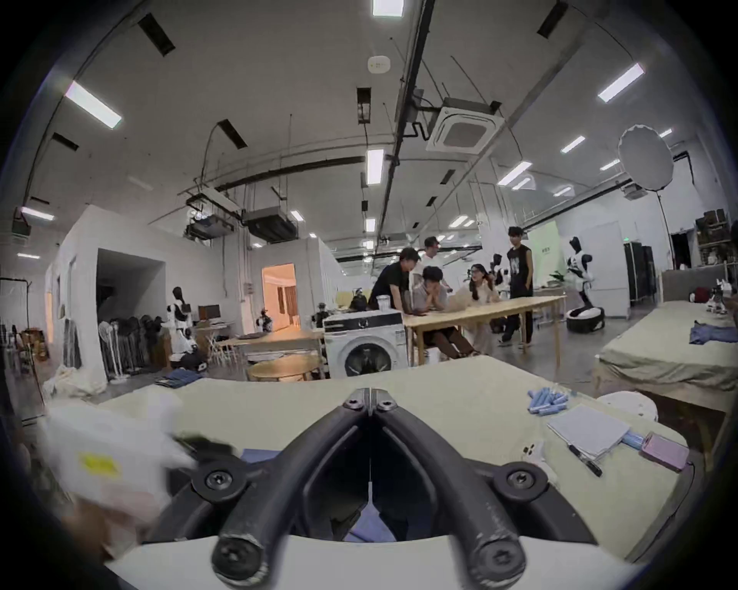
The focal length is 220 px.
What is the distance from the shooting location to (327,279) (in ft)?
23.74

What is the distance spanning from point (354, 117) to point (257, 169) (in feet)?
10.94

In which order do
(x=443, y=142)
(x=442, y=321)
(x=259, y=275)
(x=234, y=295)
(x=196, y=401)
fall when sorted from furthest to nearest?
1. (x=259, y=275)
2. (x=234, y=295)
3. (x=443, y=142)
4. (x=442, y=321)
5. (x=196, y=401)

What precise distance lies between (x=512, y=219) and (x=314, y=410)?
25.043 feet

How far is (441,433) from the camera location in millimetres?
491

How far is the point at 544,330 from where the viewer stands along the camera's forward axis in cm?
325.0

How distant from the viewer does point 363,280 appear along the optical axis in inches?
359.30

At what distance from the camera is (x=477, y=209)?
20.867ft

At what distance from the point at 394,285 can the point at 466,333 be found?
1.01m

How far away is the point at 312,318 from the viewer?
10.046 feet

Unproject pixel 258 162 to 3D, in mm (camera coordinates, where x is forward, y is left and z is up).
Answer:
(5091, 3236, 3885)

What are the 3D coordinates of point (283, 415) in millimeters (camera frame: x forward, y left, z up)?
(682, 312, -437)

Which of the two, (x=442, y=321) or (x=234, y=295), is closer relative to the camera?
(x=442, y=321)

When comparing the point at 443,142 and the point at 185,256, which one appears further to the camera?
the point at 185,256

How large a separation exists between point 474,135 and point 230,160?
614.9 cm

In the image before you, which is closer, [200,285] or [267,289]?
[200,285]

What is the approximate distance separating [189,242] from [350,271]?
20.225 feet

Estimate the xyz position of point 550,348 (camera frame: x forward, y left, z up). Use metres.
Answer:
(2.297, -2.528, -0.743)

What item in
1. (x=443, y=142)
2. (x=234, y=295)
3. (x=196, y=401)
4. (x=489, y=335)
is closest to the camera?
(x=196, y=401)

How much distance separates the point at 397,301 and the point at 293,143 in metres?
5.32

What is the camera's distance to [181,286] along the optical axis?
13.425 feet

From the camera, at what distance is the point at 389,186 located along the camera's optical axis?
4.96 metres

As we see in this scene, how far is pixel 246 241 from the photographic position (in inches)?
243.38
